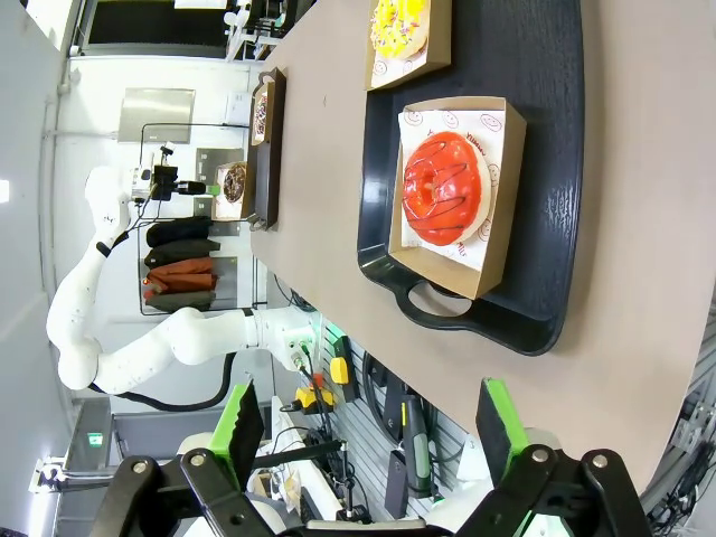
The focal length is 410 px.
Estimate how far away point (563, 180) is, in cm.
24.6
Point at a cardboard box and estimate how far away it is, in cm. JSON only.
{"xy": [463, 280], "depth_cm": 31.5}
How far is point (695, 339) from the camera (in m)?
0.17
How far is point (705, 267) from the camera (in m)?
0.16
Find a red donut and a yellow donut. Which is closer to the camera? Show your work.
Red donut: pixel (445, 184), depth ≈ 30.0 cm
Yellow donut: pixel (401, 21), depth ≈ 34.7 cm
Depths: 30.0 < 34.7
Closer: red donut
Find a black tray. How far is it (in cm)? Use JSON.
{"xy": [516, 47], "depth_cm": 26.6}
